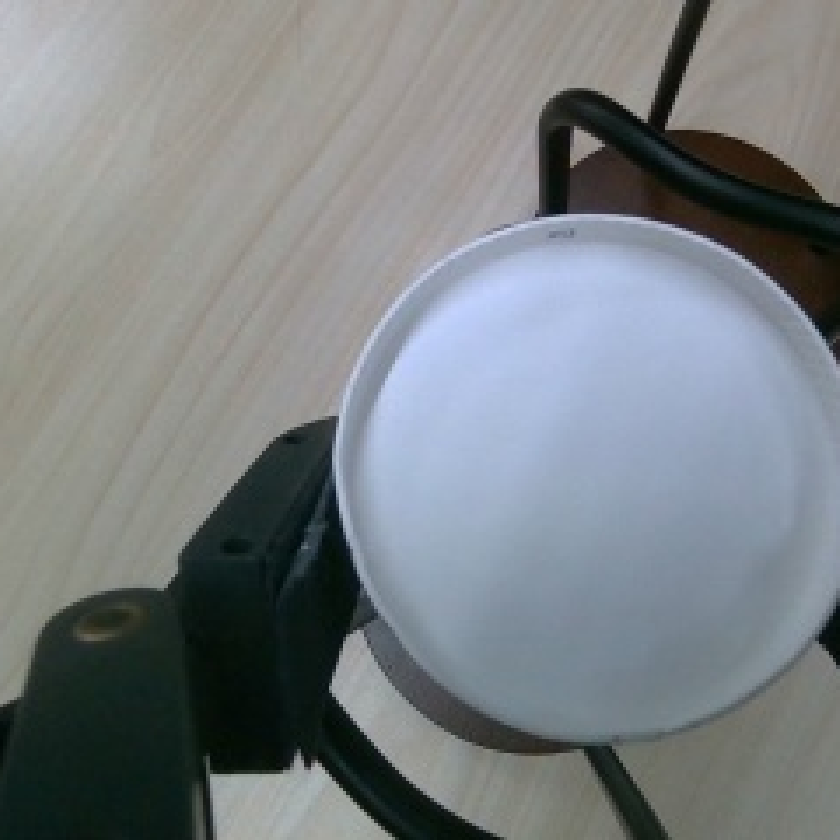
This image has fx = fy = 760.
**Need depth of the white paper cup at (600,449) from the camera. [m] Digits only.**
0.080

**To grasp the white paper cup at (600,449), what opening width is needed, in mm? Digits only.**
55

